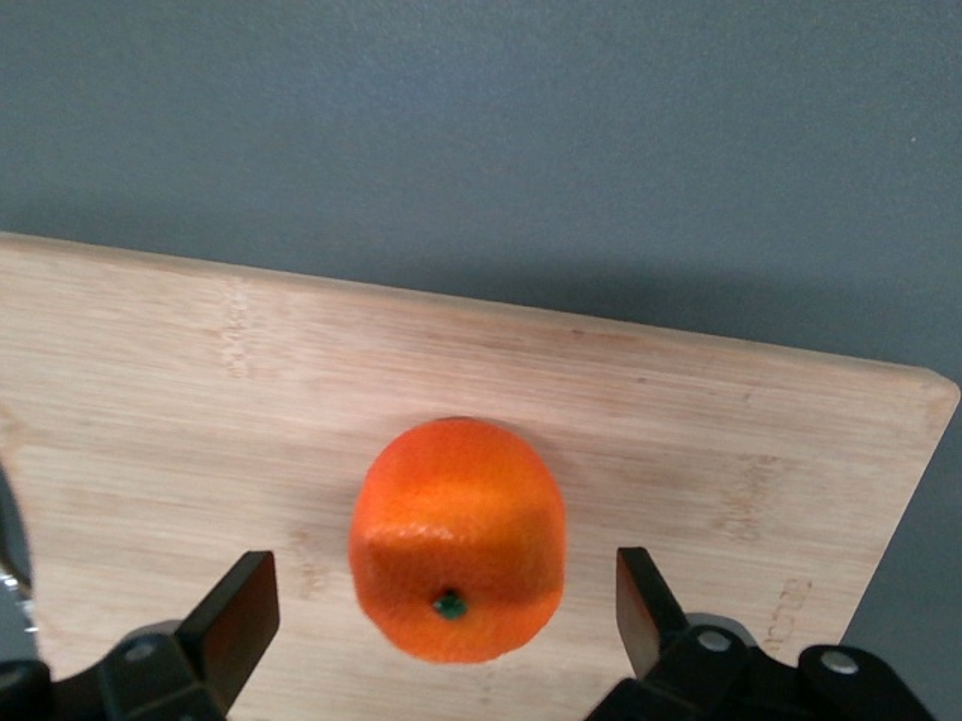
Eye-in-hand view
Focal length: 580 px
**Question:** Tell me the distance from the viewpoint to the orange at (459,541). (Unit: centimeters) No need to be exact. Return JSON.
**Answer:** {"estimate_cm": 15}

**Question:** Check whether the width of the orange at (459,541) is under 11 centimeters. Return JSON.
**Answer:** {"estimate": true}

